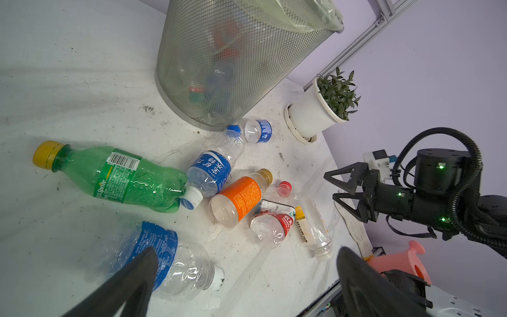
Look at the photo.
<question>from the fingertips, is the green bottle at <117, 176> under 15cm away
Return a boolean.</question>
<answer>False</answer>
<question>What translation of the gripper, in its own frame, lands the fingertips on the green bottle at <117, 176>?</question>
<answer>Left: 15.3cm, down: 2.7cm, forward: 11.8cm</answer>
